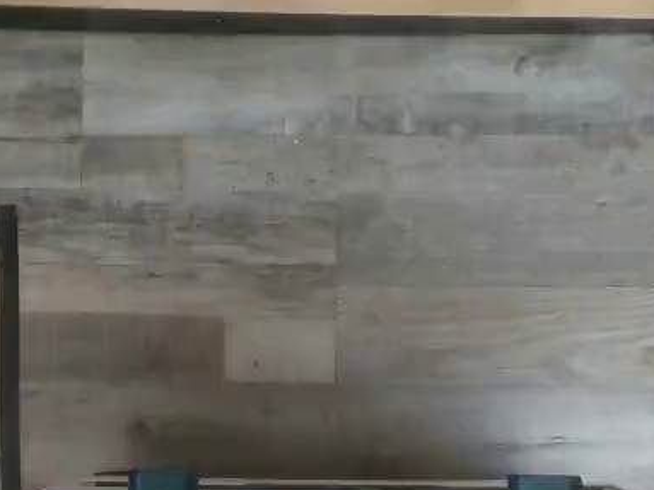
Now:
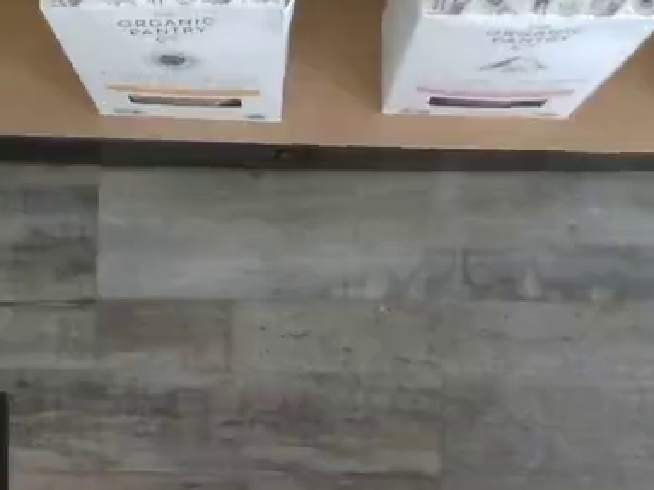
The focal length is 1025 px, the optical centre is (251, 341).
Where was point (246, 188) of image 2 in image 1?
[194, 50]
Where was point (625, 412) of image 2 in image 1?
[474, 218]
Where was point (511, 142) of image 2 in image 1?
[384, 10]
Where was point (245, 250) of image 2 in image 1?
[193, 98]
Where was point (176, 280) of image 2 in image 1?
[142, 121]
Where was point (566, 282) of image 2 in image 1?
[433, 121]
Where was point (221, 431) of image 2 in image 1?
[175, 234]
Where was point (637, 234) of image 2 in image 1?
[488, 84]
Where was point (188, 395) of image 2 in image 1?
[151, 207]
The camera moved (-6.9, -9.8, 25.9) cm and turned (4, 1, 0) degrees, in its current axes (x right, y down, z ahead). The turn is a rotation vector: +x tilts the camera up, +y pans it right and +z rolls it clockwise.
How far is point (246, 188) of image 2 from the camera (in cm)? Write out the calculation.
Match in image 1: (194, 50)
Lens distortion: small
Without the rotation = (194, 50) rotated by (-4, -1, 0) degrees = (177, 126)
Parallax in x = 177 - 246 = -69 px
Pixels from centre = 177 - 251 = -74 px
Depth = (focal length · move right - pixels from centre · move ahead) / parallax = (1025 · (-6.9) - (-74) · 25.9) / (-69) = (-7072.5 - (-1916.6)) / (-69) = -5155.9 / (-69) = 74.7 cm
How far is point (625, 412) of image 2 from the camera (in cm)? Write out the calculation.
Match in image 1: (474, 218)
Lens distortion: small
Without the rotation = (474, 218) rotated by (-4, -1, 0) degrees = (454, 290)
Parallax in x = 454 - 625 = -171 px
Pixels from centre = 454 - 251 = 203 px
Depth = (focal length · move right - pixels from centre · move ahead) / parallax = (1025 · (-6.9) - 203 · 25.9) / (-171) = (-7072.5 - 5257.7) / (-171) = -12330.2 / (-171) = 72.1 cm
